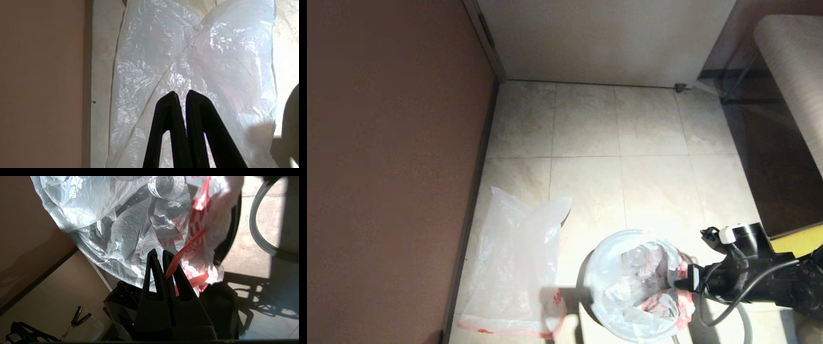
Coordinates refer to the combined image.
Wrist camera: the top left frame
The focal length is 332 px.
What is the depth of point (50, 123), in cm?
50.3
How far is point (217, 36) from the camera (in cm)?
65.4
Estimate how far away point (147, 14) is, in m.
0.742
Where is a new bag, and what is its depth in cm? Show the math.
Pixel: (194, 62)
Edges: (112, 89), (275, 89)
Size in pixels = 275 - 112 = 163 px
Actual size ≈ 34.3 cm
Distance = focal length × actual size / size in pixels = 332 × 34.3 / 163 = 69.9 cm
